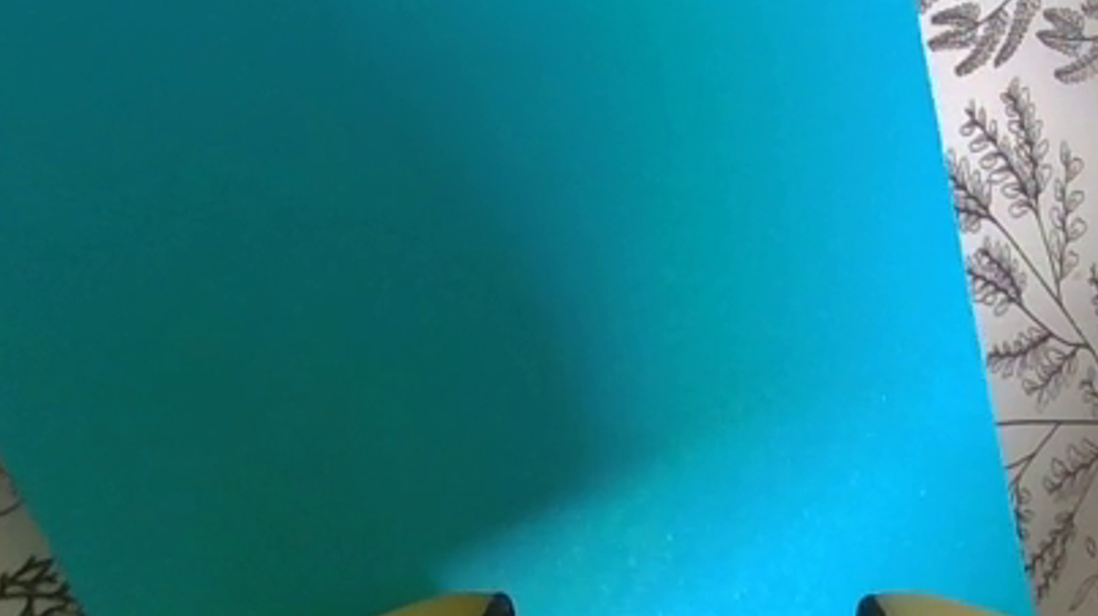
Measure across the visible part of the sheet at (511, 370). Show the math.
Actual size ≈ 9.7 cm
Endpoints: (10, 469), (965, 282)
Apparent size = √((965 − 10)² + (469 − 282)²) = 973 px
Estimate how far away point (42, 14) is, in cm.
7.5
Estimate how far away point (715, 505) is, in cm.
11.0
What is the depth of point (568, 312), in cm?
9.9
